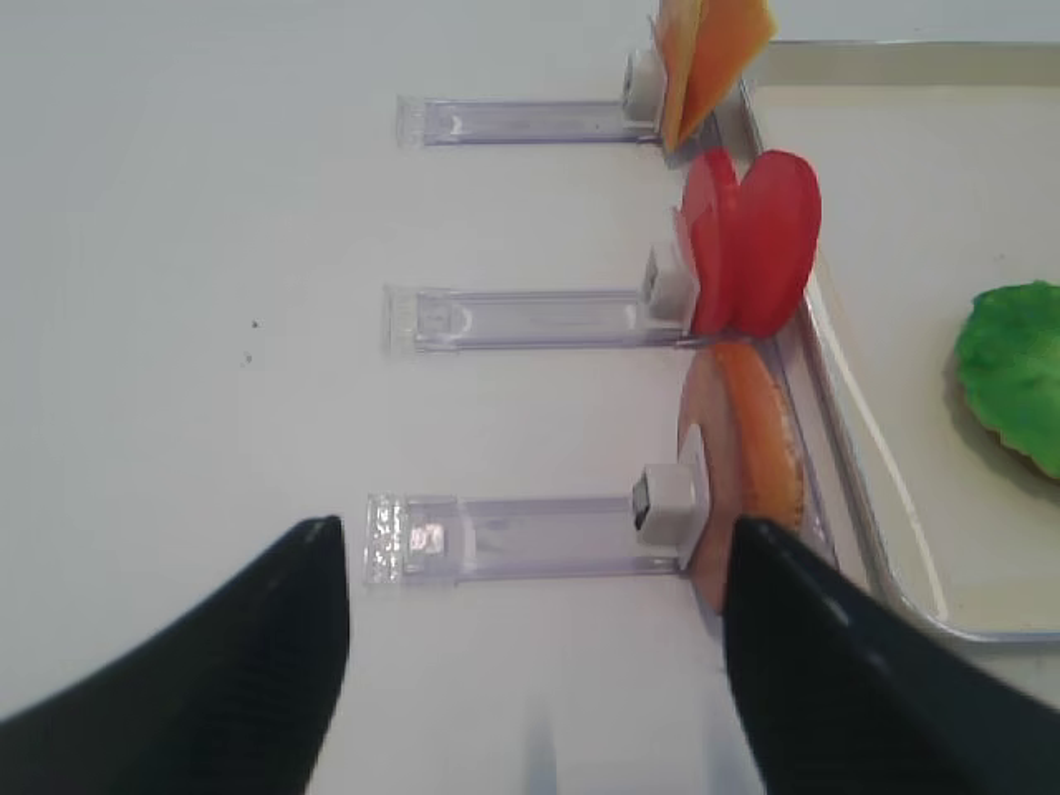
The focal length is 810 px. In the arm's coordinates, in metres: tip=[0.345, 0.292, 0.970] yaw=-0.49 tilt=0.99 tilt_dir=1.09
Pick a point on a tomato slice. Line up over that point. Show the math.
Tomato slice: pixel (779, 207)
Where the gripper would land: (541, 773)
Gap right in the image ≈ 0.101 m
Gap up in the image ≈ 0.199 m
Image right, in the arm's axes = (cos(yaw), sin(yaw)) = (cos(-0.49), sin(-0.49)) = (0.882, -0.471)
Image up, in the arm's axes = (-sin(yaw), cos(yaw)) = (0.471, 0.882)
Move = gap right · image right + gap up · image up = 0.101 · (0.882, -0.471) + 0.199 · (0.471, 0.882) = (0.183, 0.128) m
New position = tip + move = (0.345, 0.292) + (0.183, 0.128) = (0.528, 0.420) m
Length of the move = √(0.183² + 0.128²) = 0.223 m
Lined up to begin with (within 0.02 m)? 0.223 ≥ 0.02, so no
